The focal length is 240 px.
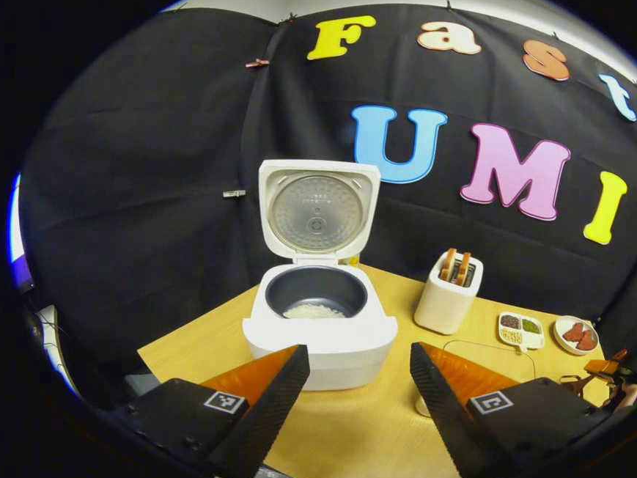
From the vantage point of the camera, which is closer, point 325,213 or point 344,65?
point 325,213

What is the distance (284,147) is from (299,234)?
1.821 ft

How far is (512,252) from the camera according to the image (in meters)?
0.562

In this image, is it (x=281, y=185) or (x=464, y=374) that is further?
(x=281, y=185)

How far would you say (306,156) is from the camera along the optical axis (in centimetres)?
84.2

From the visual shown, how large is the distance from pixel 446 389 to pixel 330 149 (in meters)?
0.868

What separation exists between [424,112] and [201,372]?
1001mm

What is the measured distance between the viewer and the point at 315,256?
542 millimetres

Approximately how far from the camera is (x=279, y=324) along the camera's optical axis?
30.6 cm

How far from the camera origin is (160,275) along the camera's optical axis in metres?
0.771

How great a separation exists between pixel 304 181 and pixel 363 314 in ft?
0.990

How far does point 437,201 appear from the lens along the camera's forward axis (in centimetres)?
67.3

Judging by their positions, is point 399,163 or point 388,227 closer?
point 399,163

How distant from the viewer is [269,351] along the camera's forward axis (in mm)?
271

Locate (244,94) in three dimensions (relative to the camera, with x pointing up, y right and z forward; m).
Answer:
(0.700, -0.355, 0.803)

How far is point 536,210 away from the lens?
1.582 ft

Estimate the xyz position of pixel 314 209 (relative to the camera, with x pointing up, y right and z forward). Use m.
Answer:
(0.069, -0.010, 0.482)

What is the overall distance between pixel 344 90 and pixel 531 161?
0.698 meters

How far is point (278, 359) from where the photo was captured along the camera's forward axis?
0.404 ft

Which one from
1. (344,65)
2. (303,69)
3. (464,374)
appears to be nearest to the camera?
(464,374)

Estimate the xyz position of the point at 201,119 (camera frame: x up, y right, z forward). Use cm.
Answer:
(51.7, -48.0, 71.6)

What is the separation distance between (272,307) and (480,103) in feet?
2.780

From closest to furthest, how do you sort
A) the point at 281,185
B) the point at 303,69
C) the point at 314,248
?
1. the point at 281,185
2. the point at 314,248
3. the point at 303,69
